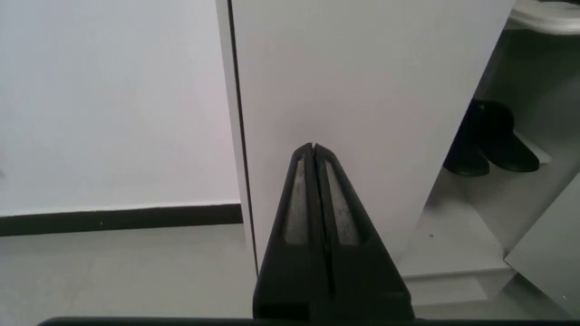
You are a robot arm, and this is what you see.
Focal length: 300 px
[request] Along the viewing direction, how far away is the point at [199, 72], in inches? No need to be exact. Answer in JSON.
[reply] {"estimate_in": 20}
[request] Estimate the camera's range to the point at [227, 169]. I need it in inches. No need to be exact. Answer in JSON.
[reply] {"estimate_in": 25}
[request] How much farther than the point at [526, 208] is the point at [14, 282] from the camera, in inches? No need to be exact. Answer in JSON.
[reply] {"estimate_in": 5}
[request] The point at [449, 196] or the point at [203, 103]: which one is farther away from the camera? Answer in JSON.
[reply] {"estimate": "point at [449, 196]"}
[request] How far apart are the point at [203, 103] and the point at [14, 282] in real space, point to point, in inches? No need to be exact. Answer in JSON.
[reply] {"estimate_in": 22}
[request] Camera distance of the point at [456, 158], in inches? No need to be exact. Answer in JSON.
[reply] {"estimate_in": 16}
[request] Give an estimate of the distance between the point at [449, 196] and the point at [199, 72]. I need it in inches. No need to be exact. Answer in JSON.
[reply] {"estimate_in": 22}
